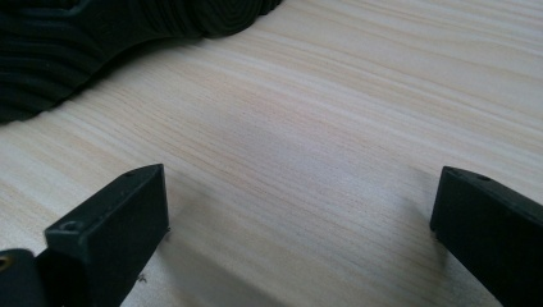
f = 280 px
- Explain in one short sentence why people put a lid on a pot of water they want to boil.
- A lid traps heat, so the water boils sooner.
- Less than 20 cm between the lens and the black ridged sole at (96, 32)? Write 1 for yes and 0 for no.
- 1
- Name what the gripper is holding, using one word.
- Nothing
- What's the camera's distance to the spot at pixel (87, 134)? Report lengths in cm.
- 11.7 cm.
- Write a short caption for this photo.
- Black ridged object on a pale wood-grain surface
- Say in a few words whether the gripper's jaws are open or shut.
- Open, wide apart
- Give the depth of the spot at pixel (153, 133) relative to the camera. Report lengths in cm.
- 11.7 cm.
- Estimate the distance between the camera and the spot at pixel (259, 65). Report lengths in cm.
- 13.3 cm.
